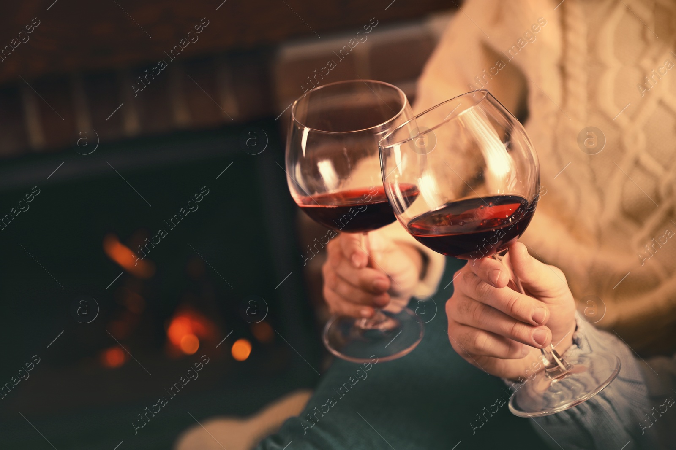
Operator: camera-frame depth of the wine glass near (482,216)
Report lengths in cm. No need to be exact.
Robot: ~42 centimetres.
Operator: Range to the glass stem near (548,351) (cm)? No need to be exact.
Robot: ~47 centimetres.
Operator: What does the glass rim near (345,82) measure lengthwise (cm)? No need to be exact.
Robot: ~8 centimetres.
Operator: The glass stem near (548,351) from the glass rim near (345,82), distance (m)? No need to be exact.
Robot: ~0.23 metres.
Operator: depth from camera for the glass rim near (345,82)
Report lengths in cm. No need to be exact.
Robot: ~53 centimetres.
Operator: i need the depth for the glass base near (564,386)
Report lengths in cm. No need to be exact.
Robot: ~45 centimetres.
